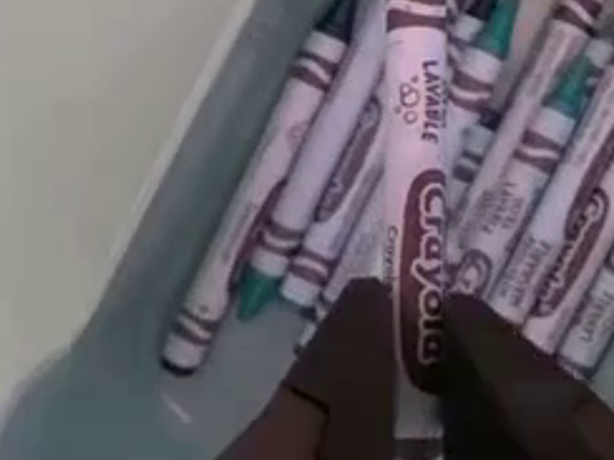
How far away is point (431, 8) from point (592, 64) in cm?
4.9

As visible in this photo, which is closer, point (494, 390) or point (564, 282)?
point (494, 390)

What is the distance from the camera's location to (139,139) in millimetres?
170

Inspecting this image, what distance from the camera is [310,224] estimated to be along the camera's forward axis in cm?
16.0

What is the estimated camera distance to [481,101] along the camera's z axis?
0.484 feet

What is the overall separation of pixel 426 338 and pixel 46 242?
10.5cm

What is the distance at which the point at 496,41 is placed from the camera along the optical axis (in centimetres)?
14.6

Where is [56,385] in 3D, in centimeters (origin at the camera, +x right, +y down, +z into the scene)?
(-4.6, 2.8, 15.3)

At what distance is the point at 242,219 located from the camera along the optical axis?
0.527ft

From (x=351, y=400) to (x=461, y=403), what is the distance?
0.058 feet

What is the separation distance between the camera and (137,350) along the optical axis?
0.572 feet

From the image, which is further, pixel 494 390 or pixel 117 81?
pixel 117 81

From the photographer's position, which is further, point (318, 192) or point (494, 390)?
point (318, 192)

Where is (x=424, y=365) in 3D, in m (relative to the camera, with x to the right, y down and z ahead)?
(0.014, 0.016, 0.098)

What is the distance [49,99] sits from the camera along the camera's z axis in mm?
171

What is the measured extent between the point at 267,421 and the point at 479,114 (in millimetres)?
93

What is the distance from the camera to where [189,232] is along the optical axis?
169 millimetres

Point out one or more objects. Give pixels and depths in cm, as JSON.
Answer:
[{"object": "blue crayon", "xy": [413, 114], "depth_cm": 10.7}]
